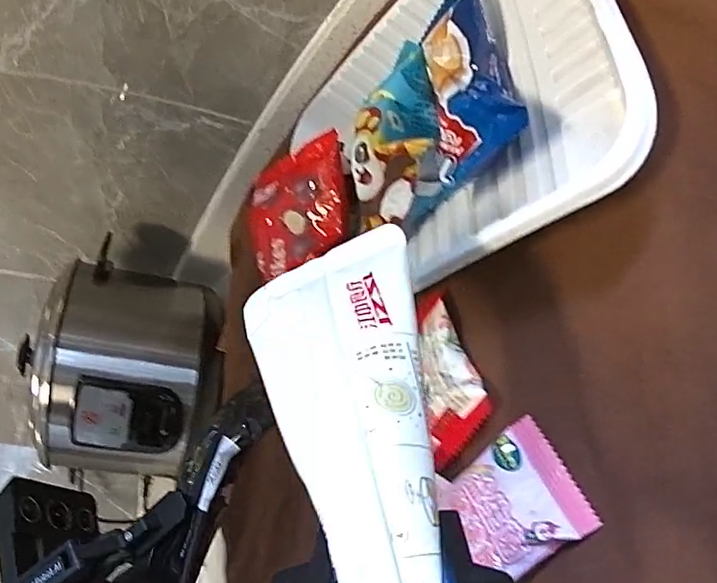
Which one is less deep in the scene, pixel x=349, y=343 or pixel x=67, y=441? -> pixel x=349, y=343
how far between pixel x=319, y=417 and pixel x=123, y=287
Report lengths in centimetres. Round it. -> 52
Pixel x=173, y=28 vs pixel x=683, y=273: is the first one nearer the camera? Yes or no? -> no
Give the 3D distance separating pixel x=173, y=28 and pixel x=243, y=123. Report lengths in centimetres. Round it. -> 12
